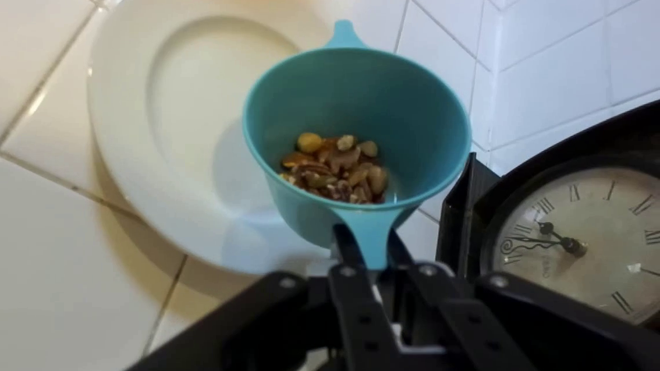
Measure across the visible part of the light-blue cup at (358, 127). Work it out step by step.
Real size ~ 9.4 cm
Edge pixels: (283, 219), (413, 62)
Apparent size = sqrt((413 - 283)**2 + (219 - 62)**2) = 204 px
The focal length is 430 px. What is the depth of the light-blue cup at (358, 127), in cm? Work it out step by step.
Distance from the camera = focal length * real size / apparent size = 430 * 9.4 / 204 = 19.8 cm
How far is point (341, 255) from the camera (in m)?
0.14
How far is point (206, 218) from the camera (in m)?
0.25
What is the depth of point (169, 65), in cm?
27.3
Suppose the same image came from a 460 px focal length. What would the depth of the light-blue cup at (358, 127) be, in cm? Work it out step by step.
Distance from the camera = focal length * real size / apparent size = 460 * 9.4 / 204 = 21.2 cm
